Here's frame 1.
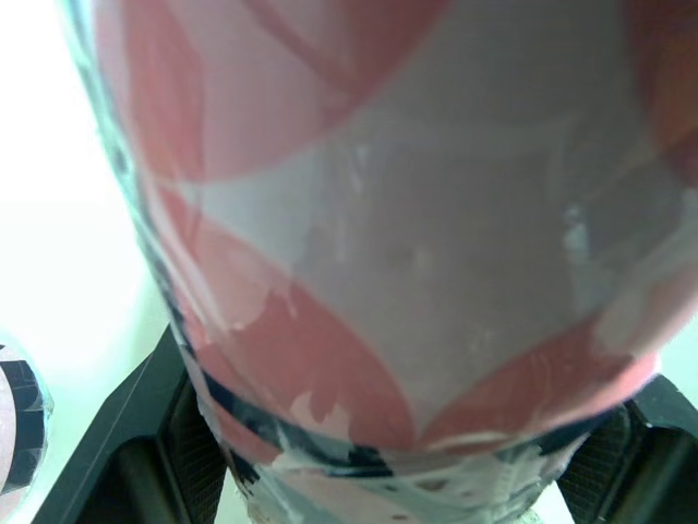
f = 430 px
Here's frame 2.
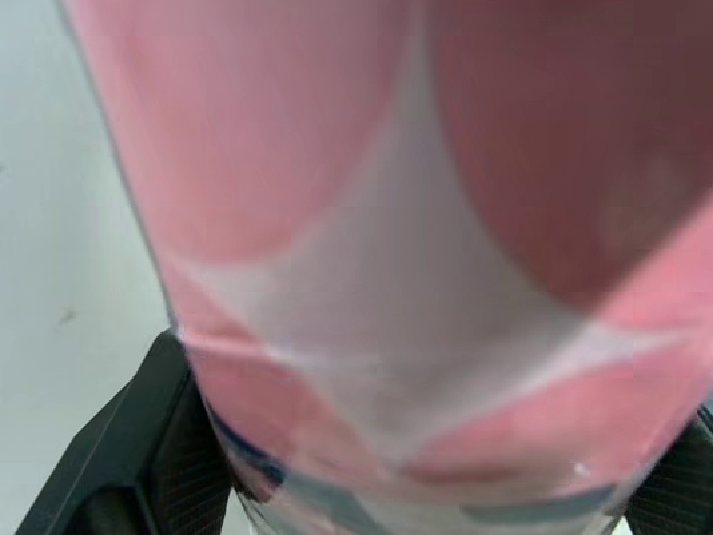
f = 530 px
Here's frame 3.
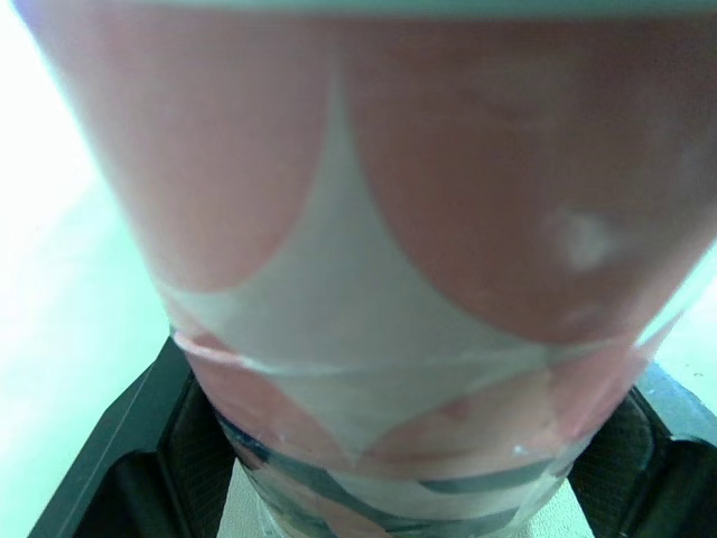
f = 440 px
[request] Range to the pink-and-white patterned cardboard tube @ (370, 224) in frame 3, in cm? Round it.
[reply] ~5 cm
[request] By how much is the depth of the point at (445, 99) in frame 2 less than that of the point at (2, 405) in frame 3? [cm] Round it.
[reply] 5 cm
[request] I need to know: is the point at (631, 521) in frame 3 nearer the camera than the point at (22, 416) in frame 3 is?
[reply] yes
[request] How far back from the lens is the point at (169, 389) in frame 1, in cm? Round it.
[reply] ~7 cm
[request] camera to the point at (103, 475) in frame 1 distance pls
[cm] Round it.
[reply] ~6 cm
